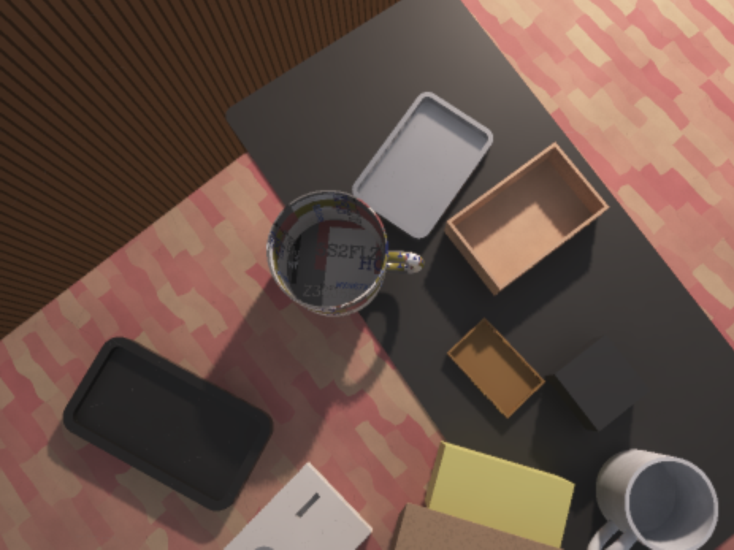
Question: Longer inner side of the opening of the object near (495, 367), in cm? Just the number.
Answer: 7.1

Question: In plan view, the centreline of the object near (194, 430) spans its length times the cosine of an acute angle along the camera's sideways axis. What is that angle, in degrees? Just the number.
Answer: 28

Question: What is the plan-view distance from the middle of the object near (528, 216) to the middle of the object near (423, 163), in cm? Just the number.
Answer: 10.4

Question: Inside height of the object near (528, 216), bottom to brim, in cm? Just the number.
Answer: 3.4

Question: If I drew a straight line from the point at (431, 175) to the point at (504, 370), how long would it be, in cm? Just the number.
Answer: 18.7

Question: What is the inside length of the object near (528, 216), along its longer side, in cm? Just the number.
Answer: 11.5

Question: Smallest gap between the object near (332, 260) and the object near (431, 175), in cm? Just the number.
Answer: 1.4

